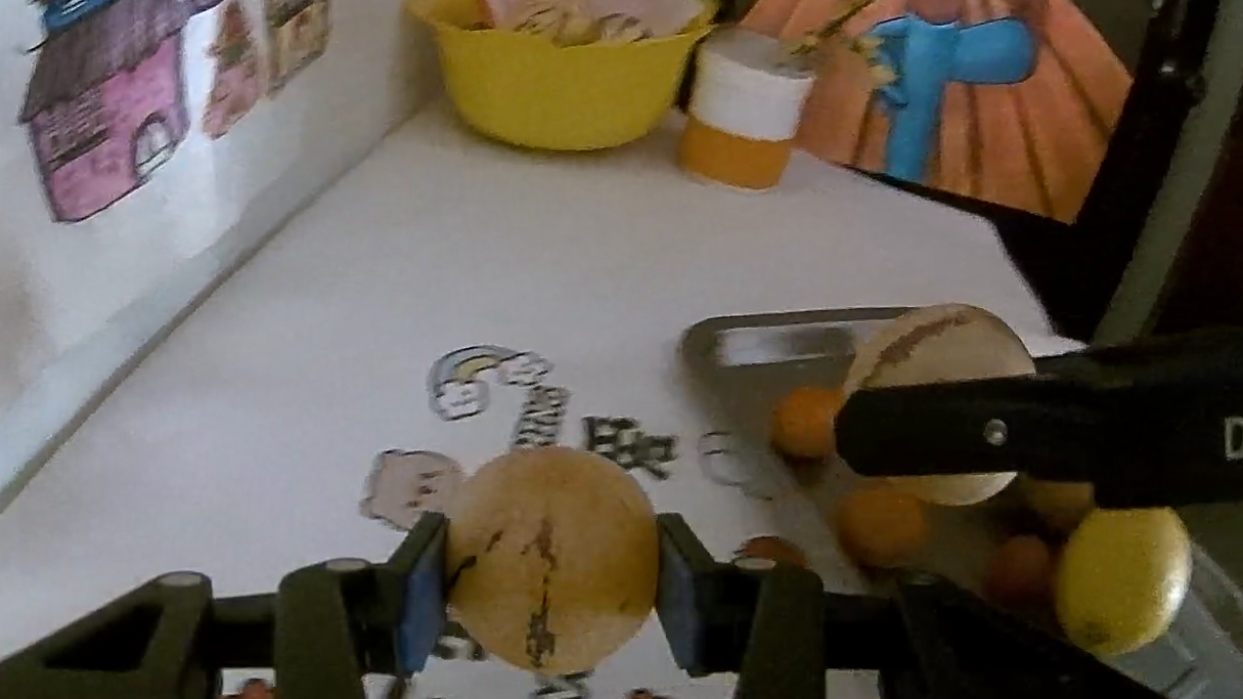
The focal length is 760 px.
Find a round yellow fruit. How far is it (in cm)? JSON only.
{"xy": [551, 536], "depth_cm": 13.1}
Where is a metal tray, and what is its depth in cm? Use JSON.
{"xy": [745, 384], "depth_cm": 33.3}
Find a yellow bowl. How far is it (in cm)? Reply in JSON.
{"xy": [518, 89], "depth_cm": 46.4}
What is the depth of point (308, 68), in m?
0.361
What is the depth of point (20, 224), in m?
0.192
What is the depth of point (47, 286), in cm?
20.8
